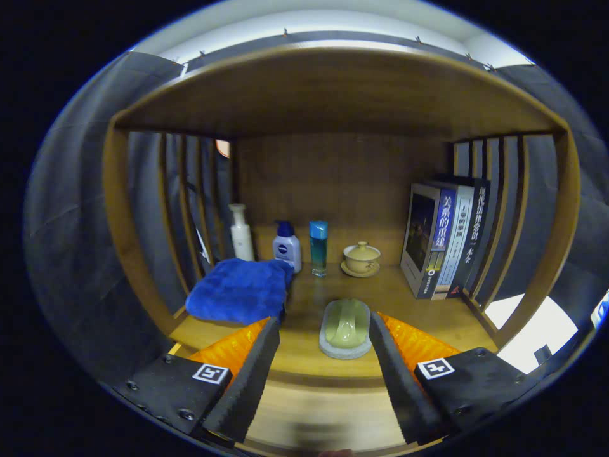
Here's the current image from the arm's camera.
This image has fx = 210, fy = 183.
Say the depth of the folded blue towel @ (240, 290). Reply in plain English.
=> That's 33.1cm.
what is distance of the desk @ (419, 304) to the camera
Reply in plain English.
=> It's 33.6cm away.
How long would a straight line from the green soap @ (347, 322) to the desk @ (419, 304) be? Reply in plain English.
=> That's roughly 18.9cm.
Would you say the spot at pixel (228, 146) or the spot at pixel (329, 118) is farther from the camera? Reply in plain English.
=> My answer is the spot at pixel (228, 146).
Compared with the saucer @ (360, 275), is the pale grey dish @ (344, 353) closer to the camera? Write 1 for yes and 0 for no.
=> 1
